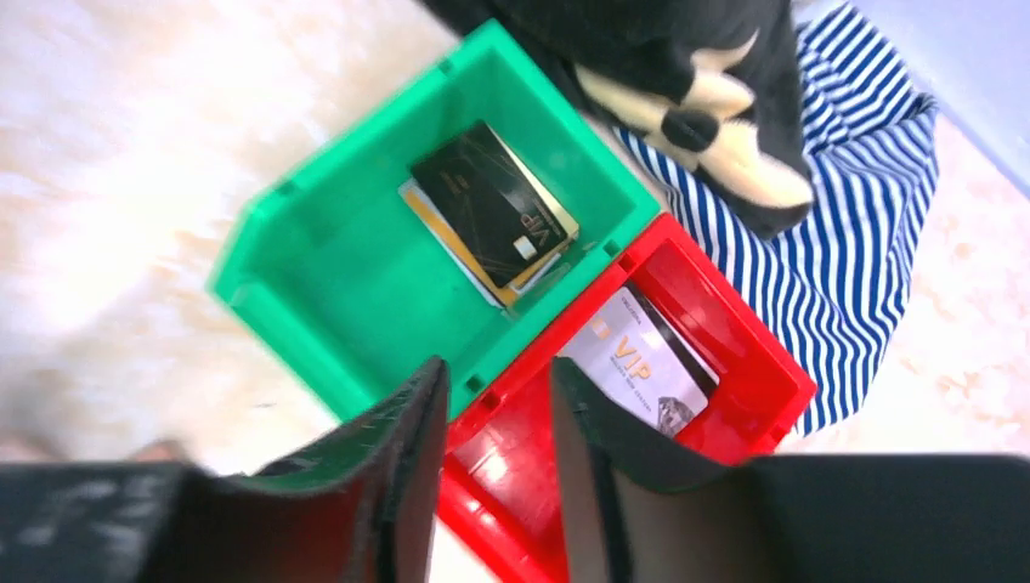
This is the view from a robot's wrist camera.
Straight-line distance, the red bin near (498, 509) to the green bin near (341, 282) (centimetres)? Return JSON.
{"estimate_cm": 14.5}
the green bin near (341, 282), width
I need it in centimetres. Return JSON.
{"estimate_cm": 12.0}
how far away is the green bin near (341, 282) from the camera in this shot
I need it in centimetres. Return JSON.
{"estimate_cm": 28.5}
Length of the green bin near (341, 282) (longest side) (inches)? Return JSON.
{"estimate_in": 7.0}
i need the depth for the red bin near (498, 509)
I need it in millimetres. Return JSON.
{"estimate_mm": 265}
